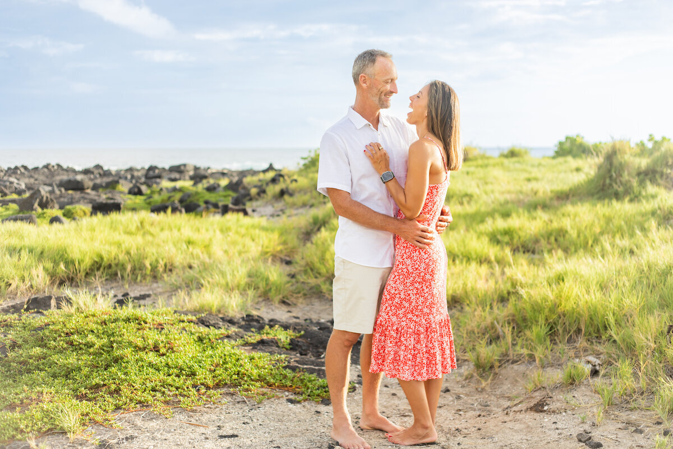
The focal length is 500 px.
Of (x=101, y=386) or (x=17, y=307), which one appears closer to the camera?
(x=101, y=386)

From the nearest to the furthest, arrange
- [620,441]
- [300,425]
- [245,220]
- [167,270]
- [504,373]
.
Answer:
[620,441]
[300,425]
[504,373]
[167,270]
[245,220]

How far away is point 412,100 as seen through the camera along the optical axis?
10.8 ft

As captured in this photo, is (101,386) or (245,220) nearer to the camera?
(101,386)

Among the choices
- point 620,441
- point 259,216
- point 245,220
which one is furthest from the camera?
point 259,216

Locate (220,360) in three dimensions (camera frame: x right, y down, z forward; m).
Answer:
(-1.00, 1.16, 4.24)

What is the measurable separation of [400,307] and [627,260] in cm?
353

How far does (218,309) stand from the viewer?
18.7ft

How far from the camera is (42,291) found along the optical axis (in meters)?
5.83

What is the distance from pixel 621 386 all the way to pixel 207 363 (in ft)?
10.3

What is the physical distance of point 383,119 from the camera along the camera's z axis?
3.47m

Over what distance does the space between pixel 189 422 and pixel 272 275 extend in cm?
350

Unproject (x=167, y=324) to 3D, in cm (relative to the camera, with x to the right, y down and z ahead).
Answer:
(-160, 94, 470)

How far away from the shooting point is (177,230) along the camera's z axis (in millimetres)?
8828

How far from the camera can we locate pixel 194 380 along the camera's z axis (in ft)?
12.8

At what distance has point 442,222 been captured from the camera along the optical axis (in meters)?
3.53

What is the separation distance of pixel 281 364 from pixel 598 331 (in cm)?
286

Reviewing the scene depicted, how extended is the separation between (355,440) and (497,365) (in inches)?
75.9

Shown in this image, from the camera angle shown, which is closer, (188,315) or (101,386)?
(101,386)

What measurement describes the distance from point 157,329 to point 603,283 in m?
4.32

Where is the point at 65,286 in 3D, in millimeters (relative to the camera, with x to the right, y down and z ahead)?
(-3325, 761, 6094)

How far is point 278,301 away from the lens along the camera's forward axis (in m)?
6.62

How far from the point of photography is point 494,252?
7.11 metres
